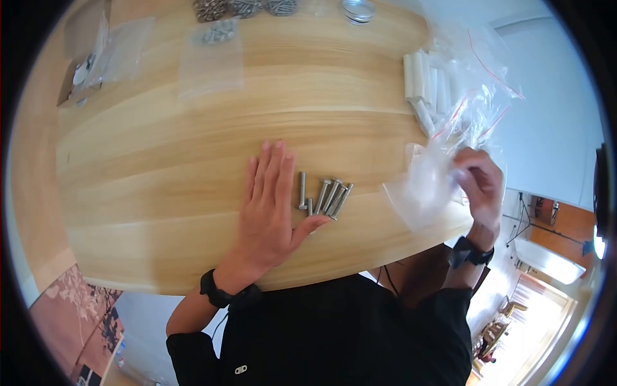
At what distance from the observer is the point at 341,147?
0.984ft

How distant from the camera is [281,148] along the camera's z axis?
10.49 inches

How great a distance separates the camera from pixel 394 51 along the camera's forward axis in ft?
0.94

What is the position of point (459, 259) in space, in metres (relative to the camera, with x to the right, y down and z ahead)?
(0.265, 0.115, 0.254)

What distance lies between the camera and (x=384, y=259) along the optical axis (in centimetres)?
36.3

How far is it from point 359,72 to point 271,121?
17.2 centimetres

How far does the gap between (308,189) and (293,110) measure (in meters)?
0.12

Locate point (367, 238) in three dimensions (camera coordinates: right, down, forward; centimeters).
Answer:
(10.9, 8.4, 34.4)

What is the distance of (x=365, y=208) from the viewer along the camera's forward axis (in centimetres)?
33.6

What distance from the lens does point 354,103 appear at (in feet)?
0.94

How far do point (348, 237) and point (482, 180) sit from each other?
0.24 meters

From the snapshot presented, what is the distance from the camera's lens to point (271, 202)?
0.25 metres

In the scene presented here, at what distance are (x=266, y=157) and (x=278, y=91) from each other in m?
0.10

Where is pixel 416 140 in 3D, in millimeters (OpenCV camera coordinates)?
(210, -102, 329)

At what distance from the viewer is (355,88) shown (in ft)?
0.93

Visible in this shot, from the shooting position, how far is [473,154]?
16.9 centimetres
